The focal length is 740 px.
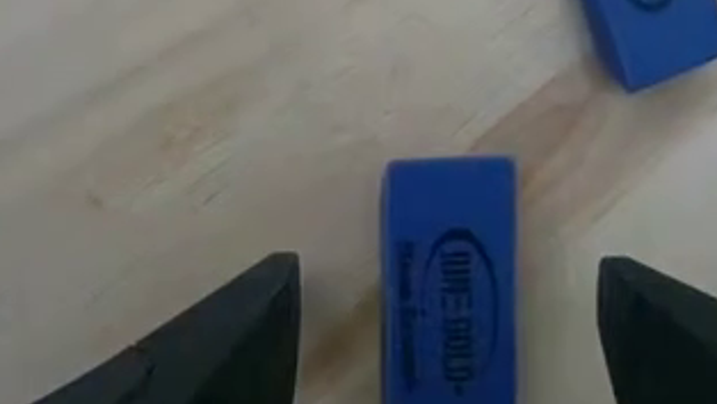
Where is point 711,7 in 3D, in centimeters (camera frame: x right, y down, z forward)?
(5.5, -3.0, 11.2)

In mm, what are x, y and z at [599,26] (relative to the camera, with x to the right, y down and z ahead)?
(38, -28, 113)

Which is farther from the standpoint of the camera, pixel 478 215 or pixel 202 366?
pixel 478 215

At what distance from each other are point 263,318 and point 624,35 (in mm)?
69

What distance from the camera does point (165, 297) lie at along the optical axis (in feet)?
0.364

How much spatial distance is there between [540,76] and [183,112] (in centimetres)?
5.5

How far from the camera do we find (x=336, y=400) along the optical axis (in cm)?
11.6

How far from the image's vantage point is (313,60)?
4.37 inches

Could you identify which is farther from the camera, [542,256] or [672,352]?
[542,256]

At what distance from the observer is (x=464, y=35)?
0.114 metres

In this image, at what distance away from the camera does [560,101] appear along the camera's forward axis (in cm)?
11.7

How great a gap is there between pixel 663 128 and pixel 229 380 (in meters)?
0.082

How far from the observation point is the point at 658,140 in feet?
0.392

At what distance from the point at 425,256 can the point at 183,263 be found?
36 millimetres

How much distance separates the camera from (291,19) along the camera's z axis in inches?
4.33

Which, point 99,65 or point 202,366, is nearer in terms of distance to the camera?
point 202,366

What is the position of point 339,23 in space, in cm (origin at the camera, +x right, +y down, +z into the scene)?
(-0.3, -2.7, 11.1)

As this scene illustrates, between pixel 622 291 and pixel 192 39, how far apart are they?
7.0 cm

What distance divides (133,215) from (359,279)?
1.37 inches

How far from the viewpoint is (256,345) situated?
8.5 centimetres

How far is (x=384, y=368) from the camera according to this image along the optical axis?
0.111m
